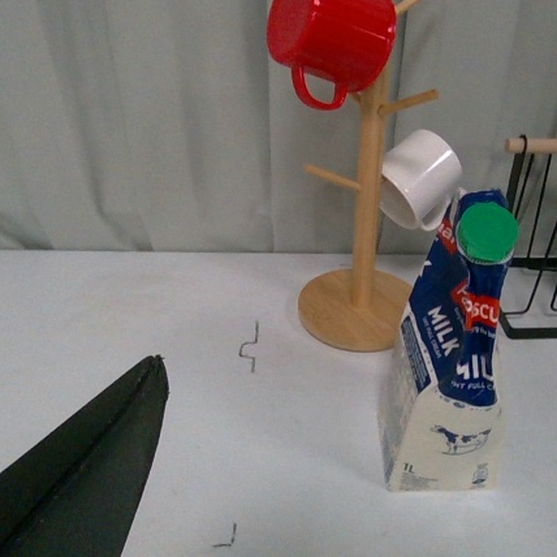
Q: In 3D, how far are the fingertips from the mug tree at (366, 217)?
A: 36.8 centimetres
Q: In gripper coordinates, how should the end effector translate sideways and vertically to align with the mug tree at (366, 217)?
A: 3.2 centimetres to the right, then 13.6 centimetres down
